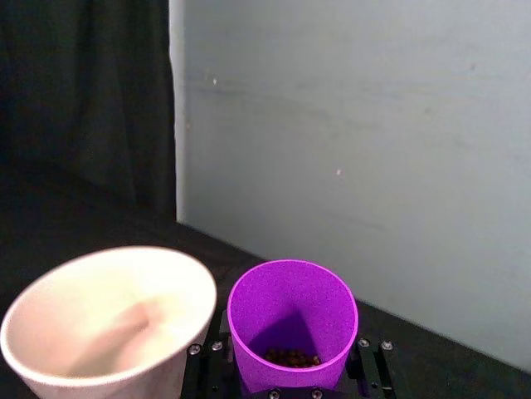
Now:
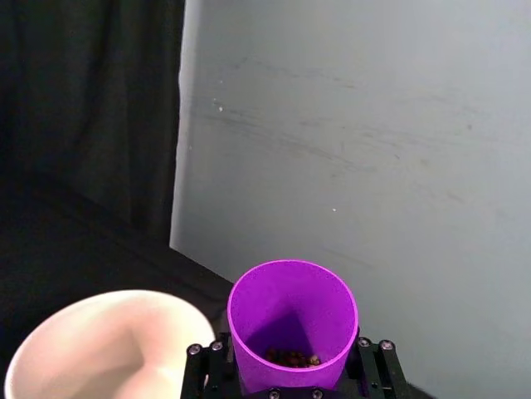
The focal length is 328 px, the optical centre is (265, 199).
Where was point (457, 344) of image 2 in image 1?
[473, 297]
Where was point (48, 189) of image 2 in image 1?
[49, 174]
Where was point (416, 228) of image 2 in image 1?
[424, 181]
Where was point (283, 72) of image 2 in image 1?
[274, 34]
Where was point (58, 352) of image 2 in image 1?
[59, 311]
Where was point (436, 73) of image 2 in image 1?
[433, 14]
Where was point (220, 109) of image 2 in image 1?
[214, 81]
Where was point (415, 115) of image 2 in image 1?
[414, 62]
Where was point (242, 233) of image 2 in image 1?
[248, 206]
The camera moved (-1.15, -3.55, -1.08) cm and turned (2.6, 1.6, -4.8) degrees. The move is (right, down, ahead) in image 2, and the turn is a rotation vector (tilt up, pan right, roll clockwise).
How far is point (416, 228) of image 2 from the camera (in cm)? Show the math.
Same point in image 1: (424, 181)
Lens distortion: small
Without the rotation = (424, 181) rotated by (-2.6, -1.6, 4.8) degrees = (413, 209)
Parallax in y = 209 − 228 = -19 px
Pixels from centre = 209 − 199 = 10 px
Depth = (focal length × move down − pixels from centre × move ahead) / parallax = (328 × (-3.55) − 10 × (-1.08)) / (-19) = (-1164.4 − (-10.8)) / (-19) = -1153.6 / (-19) = 60.7 cm
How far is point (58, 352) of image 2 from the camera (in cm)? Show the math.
Same point in image 1: (59, 311)
Lens distortion: small
Without the rotation = (59, 311) rotated by (-2.6, -1.6, 4.8) degrees = (33, 311)
Parallax in y = 311 − 352 = -41 px
Pixels from centre = 311 − 199 = 112 px
Depth = (focal length × move down − pixels from centre × move ahead) / parallax = (328 × (-3.55) − 112 × (-1.08)) / (-41) = (-1164.4 − (-120.96)) / (-41) = -1043.44 / (-41) = 25.4 cm
